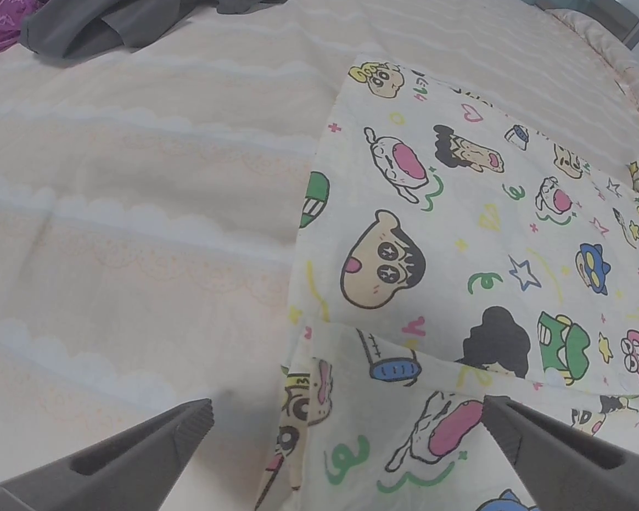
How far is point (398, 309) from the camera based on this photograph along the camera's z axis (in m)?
0.126

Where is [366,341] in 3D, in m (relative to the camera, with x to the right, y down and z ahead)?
(0.019, 0.035, 0.111)

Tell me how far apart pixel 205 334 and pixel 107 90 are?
20.9 centimetres

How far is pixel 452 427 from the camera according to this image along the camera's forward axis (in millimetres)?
102

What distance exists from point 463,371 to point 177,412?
4.49 inches

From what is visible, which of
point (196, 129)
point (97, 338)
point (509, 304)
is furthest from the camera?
point (196, 129)

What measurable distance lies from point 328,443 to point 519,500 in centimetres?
10.9

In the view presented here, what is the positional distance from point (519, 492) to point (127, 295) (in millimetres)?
213

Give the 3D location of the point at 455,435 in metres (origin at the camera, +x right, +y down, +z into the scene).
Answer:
(0.058, 0.078, 0.101)

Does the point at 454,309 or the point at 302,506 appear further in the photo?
the point at 454,309

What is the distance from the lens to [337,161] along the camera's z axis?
0.520ft

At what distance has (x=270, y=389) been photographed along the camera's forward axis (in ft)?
0.371

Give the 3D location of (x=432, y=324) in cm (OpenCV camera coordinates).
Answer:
(5.3, 3.2, 12.4)

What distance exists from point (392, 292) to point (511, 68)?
0.387 m

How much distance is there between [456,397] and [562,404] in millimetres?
77

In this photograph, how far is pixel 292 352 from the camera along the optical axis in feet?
0.371

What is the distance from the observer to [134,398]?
0.104 meters

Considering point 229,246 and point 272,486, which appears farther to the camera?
point 229,246

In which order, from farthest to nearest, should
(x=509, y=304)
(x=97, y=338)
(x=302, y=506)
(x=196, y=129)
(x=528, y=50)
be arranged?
(x=528, y=50), (x=196, y=129), (x=509, y=304), (x=97, y=338), (x=302, y=506)

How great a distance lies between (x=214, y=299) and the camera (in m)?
0.126

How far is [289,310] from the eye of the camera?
0.121 metres

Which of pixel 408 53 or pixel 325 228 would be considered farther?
pixel 408 53

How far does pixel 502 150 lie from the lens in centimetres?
19.6
